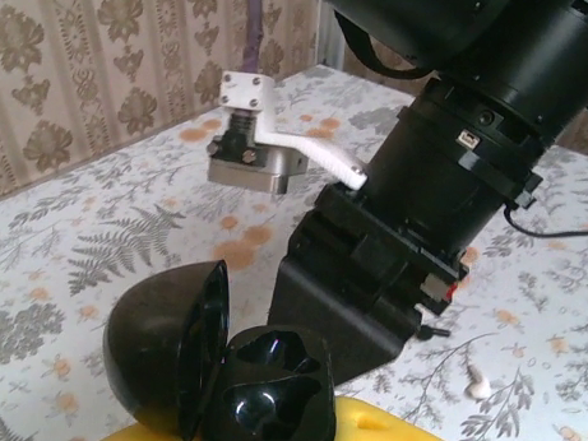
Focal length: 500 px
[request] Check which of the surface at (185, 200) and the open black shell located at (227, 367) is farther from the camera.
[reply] The surface at (185, 200)
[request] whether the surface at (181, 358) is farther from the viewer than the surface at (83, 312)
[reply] No
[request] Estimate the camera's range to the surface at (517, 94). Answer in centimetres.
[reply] Approx. 18.8 centimeters
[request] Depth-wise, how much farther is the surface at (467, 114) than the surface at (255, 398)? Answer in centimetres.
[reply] Approx. 11.4 centimeters
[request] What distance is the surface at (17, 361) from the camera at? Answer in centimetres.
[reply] Approx. 39.8 centimeters
